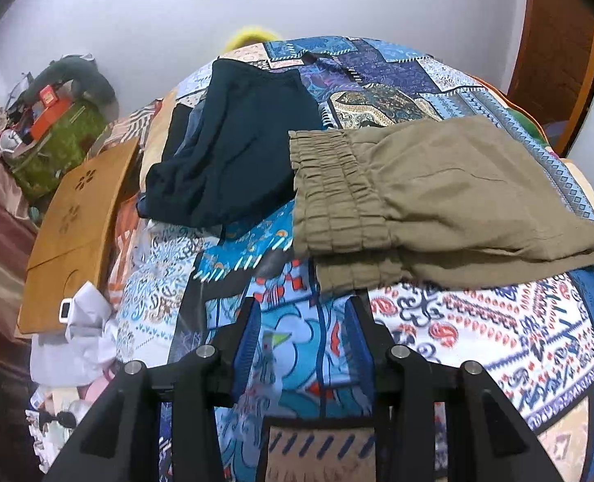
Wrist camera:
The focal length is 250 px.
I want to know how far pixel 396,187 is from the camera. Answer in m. approximately 0.146 metres
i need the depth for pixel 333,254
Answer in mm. approximately 142 millimetres
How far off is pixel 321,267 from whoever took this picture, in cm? approximately 14.2 centimetres
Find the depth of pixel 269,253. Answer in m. approximately 0.218 metres
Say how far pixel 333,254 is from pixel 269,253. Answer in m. approximately 0.089 metres
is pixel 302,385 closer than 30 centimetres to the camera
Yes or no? yes
